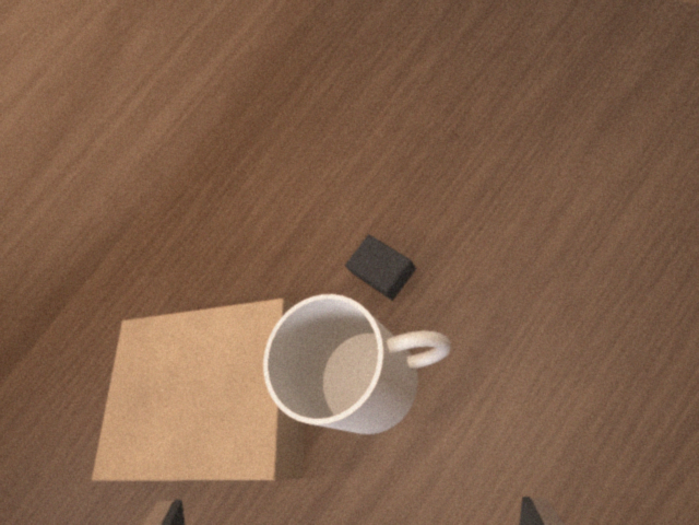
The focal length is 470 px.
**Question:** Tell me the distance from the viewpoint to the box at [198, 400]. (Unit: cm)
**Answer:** Around 38.2 centimeters.

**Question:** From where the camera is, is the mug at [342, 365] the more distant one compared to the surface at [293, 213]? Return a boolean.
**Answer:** False

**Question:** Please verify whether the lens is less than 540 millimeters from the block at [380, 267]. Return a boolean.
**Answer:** True

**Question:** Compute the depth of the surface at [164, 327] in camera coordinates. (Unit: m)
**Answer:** Around 0.423 meters.

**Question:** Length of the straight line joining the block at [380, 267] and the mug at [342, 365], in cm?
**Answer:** Around 9.0 centimeters.

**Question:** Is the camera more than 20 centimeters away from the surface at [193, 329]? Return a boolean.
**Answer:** True

